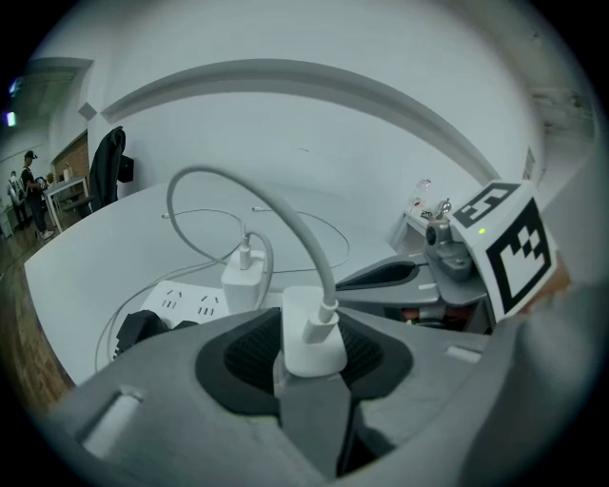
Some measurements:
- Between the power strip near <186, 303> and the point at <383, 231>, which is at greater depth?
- The point at <383, 231>
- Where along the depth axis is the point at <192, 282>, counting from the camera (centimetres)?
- 17.1cm
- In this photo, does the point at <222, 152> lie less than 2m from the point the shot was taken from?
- Yes
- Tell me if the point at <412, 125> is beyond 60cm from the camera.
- Yes
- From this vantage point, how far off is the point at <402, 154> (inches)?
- 32.8in
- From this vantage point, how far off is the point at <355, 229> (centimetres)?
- 45.9cm
